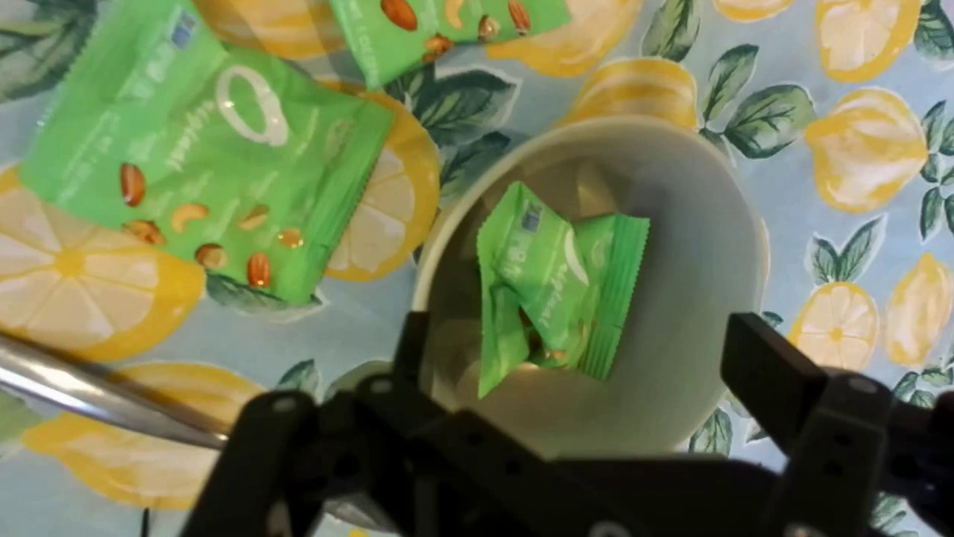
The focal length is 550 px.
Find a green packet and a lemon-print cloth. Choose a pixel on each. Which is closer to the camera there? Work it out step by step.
Green packet: at (200, 150), depth: about 17.9 cm
Lemon-print cloth: at (806, 83), depth: about 28.0 cm
Depths: 17.9 < 28.0
Closer: green packet
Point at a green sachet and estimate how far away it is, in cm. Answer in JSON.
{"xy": [399, 32], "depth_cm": 19.2}
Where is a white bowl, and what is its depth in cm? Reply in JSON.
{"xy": [577, 416], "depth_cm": 24.4}
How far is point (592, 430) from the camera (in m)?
0.235
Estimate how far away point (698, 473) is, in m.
0.092
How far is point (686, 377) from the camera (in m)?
0.226
